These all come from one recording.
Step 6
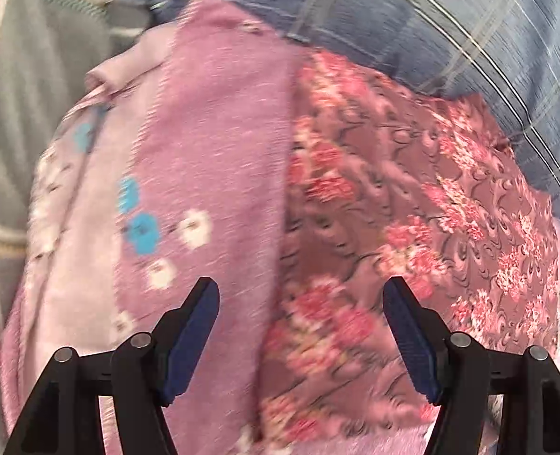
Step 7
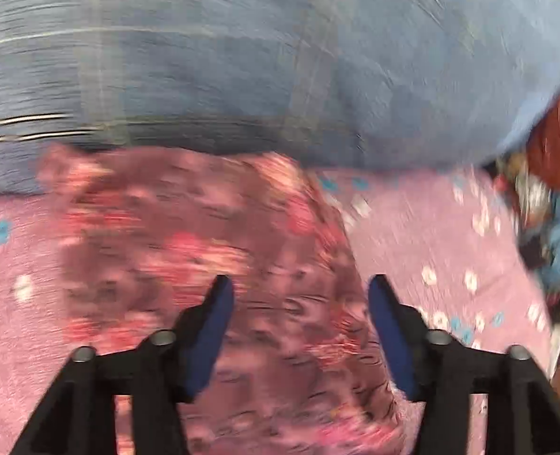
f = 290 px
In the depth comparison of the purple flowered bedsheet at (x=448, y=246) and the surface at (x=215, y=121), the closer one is the surface at (x=215, y=121).
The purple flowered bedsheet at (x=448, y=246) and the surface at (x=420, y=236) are 0.05m apart.
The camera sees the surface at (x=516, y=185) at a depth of 0.37m.
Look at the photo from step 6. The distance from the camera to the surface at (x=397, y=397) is 0.17m.
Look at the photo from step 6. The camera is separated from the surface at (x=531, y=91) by 0.21m.
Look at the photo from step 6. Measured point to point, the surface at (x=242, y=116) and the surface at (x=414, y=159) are 0.15m apart.
